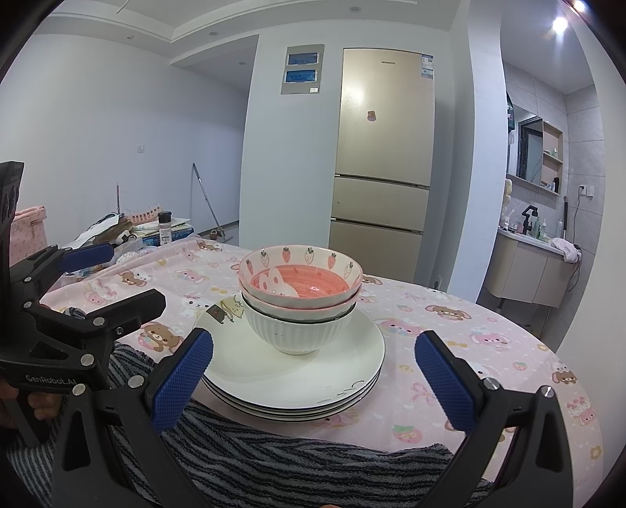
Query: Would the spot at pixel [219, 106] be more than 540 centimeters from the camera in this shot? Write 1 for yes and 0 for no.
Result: 0
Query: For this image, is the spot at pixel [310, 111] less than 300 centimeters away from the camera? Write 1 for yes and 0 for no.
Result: 1
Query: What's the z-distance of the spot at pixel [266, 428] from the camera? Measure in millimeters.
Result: ~170 millimeters.
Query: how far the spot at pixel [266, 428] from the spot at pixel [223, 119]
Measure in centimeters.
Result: ~384.9 centimeters.
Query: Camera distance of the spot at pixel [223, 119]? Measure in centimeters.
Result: ~298.8 centimeters.
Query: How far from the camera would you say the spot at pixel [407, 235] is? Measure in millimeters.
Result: ~1219 millimeters.
